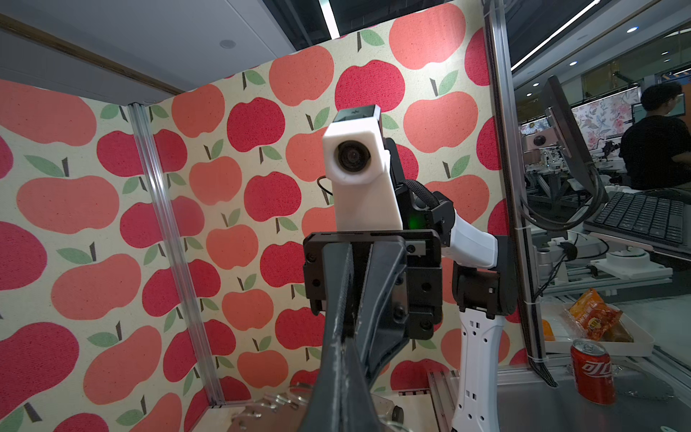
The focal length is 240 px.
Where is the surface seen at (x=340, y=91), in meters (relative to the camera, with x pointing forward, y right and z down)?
(0.675, 0.000, -0.312)

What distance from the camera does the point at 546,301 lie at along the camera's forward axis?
828mm

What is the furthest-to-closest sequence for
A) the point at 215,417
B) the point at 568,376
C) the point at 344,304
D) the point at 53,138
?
the point at 215,417 → the point at 568,376 → the point at 53,138 → the point at 344,304

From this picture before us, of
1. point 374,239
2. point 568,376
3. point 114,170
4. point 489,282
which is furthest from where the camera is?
point 114,170

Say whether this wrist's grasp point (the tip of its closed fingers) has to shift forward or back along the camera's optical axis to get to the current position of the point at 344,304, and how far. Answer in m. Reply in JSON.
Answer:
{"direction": "forward", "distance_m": 0.031}

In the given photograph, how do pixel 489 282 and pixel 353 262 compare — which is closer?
pixel 353 262

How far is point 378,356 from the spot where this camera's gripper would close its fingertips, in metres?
0.051

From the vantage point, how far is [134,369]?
650 millimetres

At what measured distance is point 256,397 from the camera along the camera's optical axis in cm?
84.8

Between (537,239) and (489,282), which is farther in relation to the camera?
(537,239)

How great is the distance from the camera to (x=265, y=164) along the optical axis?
736mm

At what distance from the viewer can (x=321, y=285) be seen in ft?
0.599

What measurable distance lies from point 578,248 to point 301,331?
0.798m

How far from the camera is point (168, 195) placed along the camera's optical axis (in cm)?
80.8

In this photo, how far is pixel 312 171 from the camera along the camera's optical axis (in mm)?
714

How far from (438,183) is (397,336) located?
585mm

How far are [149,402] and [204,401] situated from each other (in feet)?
0.685

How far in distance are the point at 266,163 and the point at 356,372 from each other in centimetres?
72.4

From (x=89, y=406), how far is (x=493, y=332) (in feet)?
2.854

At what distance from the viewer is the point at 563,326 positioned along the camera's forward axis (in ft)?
2.334

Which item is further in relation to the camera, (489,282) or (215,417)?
(215,417)

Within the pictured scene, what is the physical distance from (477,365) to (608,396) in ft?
1.332

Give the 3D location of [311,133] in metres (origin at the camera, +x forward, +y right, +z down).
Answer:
(0.701, -0.082, -0.211)

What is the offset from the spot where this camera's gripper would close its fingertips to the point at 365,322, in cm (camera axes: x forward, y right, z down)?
(2.1, 1.3, -0.2)

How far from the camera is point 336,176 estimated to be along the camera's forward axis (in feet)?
0.479

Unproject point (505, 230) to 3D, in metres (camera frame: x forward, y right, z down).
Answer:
(0.655, 0.449, 0.049)

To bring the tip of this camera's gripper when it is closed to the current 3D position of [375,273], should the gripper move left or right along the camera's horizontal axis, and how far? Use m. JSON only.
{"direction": "right", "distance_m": 0.021}
